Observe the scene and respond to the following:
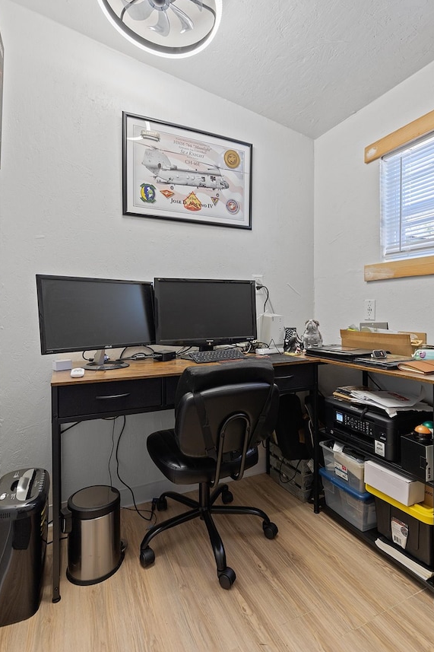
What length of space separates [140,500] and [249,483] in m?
0.73

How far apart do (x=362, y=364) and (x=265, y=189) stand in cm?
151

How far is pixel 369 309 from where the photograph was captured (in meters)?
2.21

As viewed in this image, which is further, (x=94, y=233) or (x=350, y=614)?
(x=94, y=233)

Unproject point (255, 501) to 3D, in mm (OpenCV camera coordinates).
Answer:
(239, 1091, 2126)

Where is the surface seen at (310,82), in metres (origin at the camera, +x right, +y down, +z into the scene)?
(0.59, -1.53, 2.02)

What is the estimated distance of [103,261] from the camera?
6.50 feet

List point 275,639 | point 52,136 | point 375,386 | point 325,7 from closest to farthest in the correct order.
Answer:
point 275,639 < point 325,7 < point 52,136 < point 375,386

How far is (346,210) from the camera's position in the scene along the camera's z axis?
2.36 metres

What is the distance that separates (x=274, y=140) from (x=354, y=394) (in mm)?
1914

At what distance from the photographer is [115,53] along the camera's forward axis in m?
1.93

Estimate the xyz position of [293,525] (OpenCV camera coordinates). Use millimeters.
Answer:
(427, 1100, 1892)

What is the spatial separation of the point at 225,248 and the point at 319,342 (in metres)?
0.91

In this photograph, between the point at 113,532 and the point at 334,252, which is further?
the point at 334,252

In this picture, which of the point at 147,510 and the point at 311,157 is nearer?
the point at 147,510

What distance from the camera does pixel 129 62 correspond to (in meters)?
1.97

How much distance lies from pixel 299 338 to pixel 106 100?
1922 mm

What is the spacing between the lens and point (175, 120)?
83.2 inches

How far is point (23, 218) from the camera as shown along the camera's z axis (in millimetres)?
1771

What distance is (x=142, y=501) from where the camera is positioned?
7.02 ft

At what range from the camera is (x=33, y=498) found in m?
1.37

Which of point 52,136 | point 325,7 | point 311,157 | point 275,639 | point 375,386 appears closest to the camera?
point 275,639

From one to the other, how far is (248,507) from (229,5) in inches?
100
